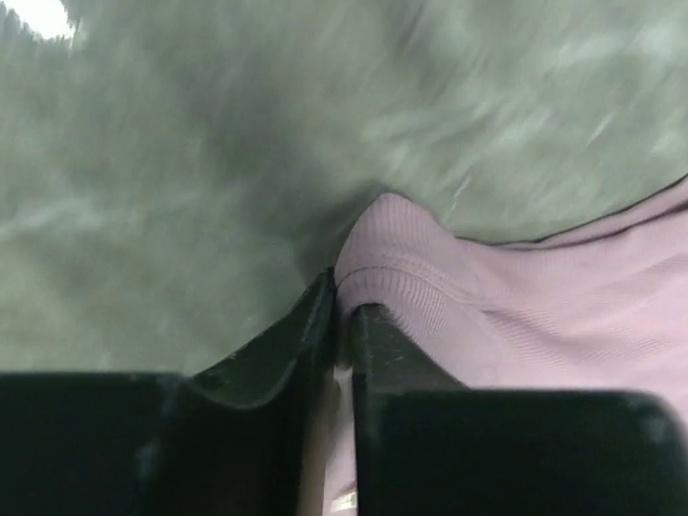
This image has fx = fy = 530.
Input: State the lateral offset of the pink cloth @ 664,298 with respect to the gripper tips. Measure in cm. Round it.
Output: right 13cm
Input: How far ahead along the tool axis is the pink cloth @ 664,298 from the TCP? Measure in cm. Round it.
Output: about 4cm
